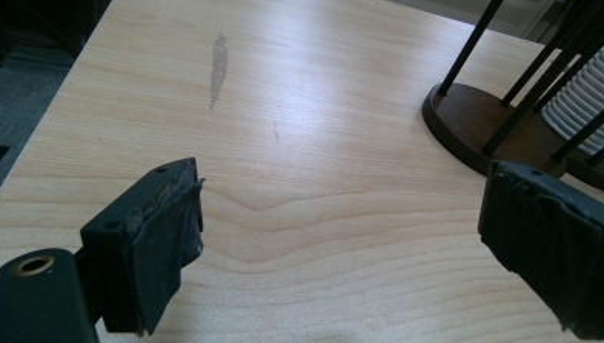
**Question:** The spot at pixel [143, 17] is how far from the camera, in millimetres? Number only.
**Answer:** 231

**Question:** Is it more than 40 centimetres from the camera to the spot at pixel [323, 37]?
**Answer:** No.

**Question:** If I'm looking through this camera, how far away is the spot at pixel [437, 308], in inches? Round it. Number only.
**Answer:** 5

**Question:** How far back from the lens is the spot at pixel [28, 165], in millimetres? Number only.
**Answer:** 129

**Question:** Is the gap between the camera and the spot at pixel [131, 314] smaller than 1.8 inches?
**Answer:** No.

